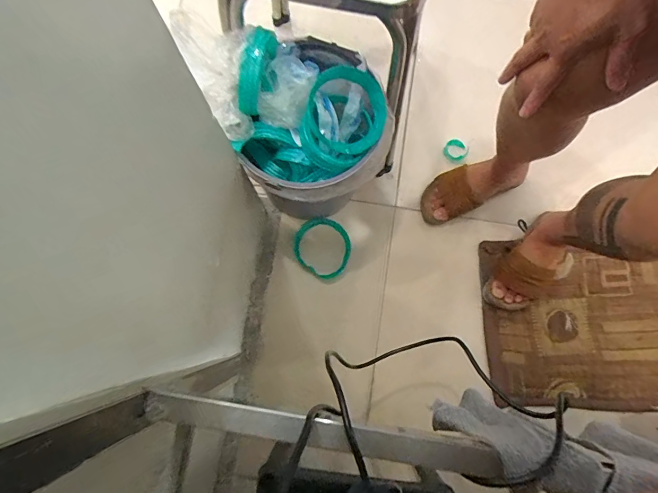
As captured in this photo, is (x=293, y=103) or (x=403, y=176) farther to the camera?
(x=403, y=176)

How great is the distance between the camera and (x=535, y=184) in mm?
970

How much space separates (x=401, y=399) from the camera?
825 millimetres

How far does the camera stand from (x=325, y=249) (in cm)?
100.9

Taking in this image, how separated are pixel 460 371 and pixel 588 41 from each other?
1.764 ft

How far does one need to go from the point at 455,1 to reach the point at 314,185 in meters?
0.749

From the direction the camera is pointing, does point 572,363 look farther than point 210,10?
No

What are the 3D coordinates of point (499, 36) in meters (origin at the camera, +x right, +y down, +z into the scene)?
(0.430, -0.532, 1.030)

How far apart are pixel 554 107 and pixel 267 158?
0.410 metres

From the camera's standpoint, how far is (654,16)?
1.258 ft

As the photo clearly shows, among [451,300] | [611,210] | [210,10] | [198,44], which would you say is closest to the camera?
[611,210]

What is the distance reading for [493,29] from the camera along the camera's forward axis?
1.035 m

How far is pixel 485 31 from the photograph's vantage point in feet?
3.395

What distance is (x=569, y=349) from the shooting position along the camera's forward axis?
83.9 centimetres

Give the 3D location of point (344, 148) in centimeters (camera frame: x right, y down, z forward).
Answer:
(2.4, -15.3, 63.2)

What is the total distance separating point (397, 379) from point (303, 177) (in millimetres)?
467

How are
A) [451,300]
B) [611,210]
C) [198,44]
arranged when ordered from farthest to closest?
[451,300], [198,44], [611,210]

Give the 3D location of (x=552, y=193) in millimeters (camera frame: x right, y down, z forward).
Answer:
(523, -124, 955)

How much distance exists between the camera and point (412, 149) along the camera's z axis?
968 mm

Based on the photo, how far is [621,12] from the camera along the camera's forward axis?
38.2cm

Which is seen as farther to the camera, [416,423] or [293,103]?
[416,423]

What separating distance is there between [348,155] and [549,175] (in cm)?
58.8

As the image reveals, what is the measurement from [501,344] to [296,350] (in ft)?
1.412
